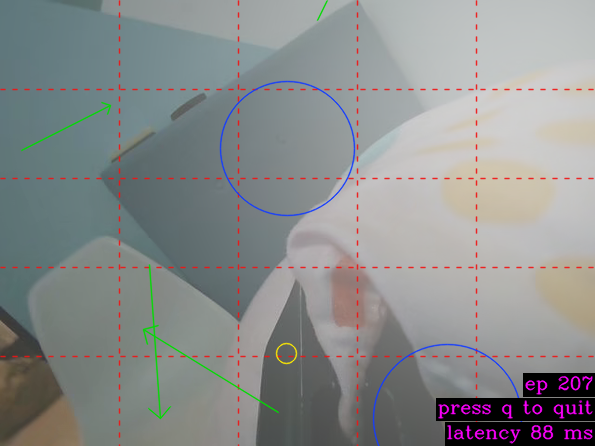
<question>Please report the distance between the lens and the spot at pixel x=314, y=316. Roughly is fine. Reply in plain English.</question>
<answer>The camera sees the spot at pixel x=314, y=316 at a depth of 7 centimetres.</answer>
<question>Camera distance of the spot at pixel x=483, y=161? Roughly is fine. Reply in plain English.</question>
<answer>Judging by eye, the spot at pixel x=483, y=161 is 7 centimetres from the camera.</answer>
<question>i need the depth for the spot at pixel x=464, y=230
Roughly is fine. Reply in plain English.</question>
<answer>Relative to the camera, the spot at pixel x=464, y=230 sits at a depth of 7 centimetres.</answer>
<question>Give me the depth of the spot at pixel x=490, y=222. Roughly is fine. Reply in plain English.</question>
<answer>Along the camera's viewing axis, the spot at pixel x=490, y=222 is 7 centimetres out.</answer>
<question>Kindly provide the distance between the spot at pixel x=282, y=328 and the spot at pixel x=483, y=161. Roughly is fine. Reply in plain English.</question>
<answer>The distance of the spot at pixel x=282, y=328 from the spot at pixel x=483, y=161 is about 5 centimetres.</answer>
